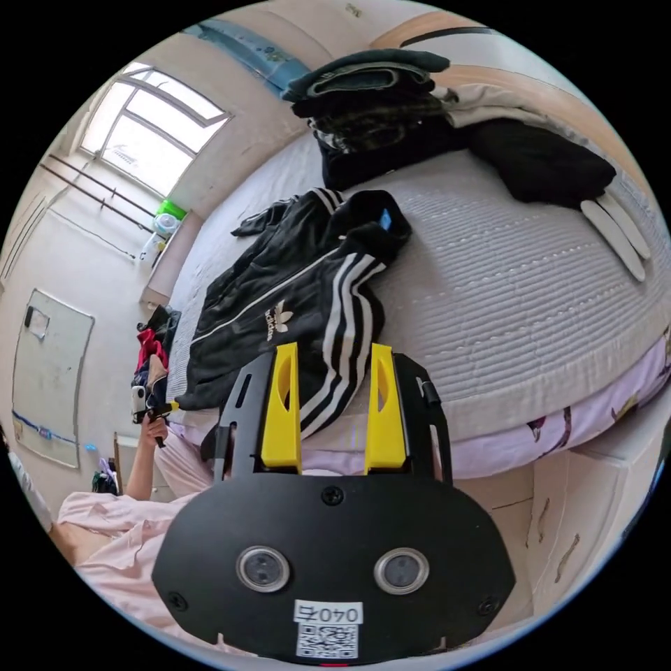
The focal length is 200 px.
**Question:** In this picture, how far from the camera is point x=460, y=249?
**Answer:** Roughly 18.6 centimeters.

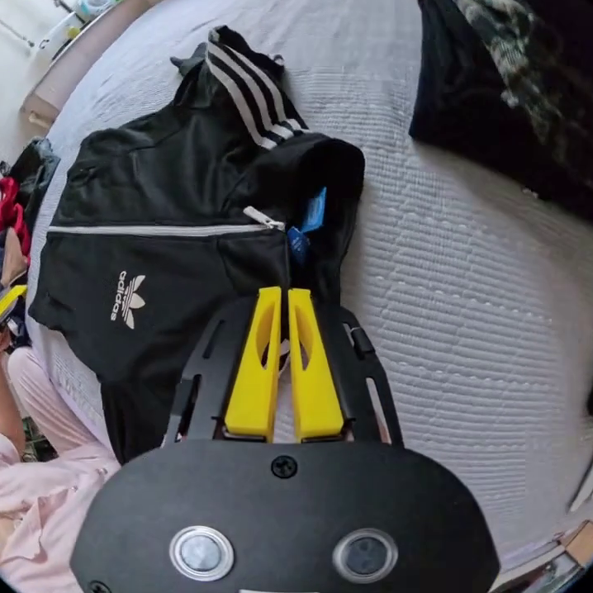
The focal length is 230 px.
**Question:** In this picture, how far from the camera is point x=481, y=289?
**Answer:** Roughly 16.9 centimeters.

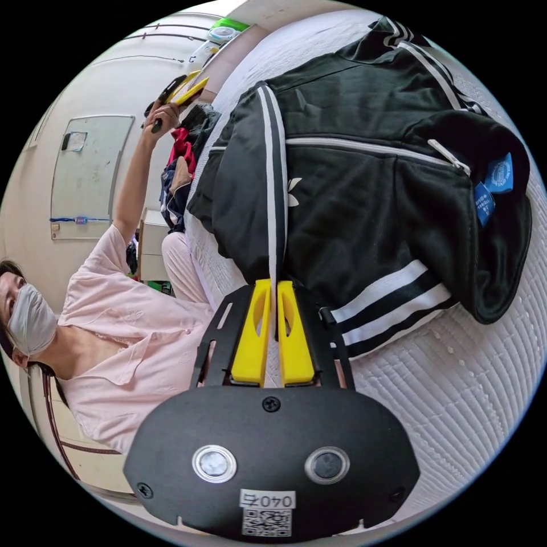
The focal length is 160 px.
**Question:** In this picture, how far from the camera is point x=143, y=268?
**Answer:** Roughly 118.2 centimeters.

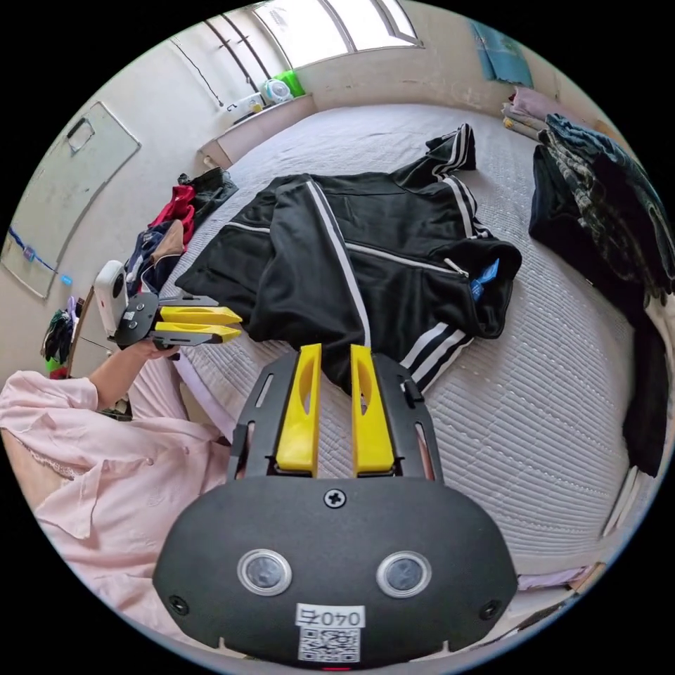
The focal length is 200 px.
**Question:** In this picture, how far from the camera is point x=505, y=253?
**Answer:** Roughly 17.8 centimeters.

